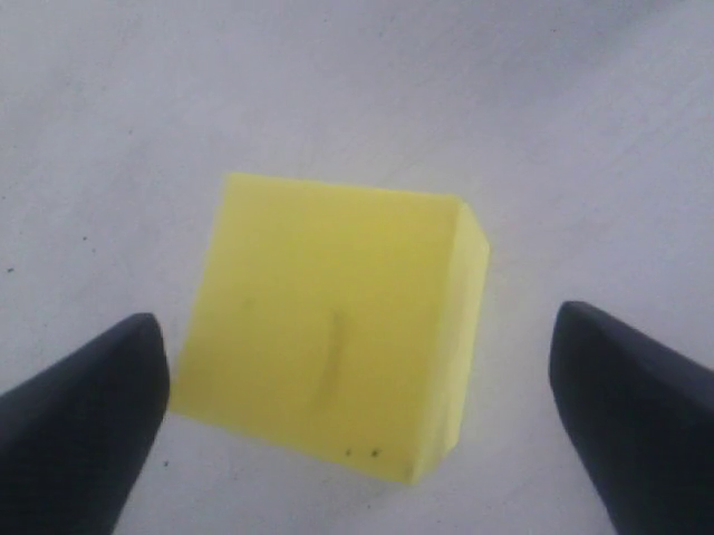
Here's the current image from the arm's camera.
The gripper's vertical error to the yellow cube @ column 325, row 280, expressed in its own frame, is 2 cm up.
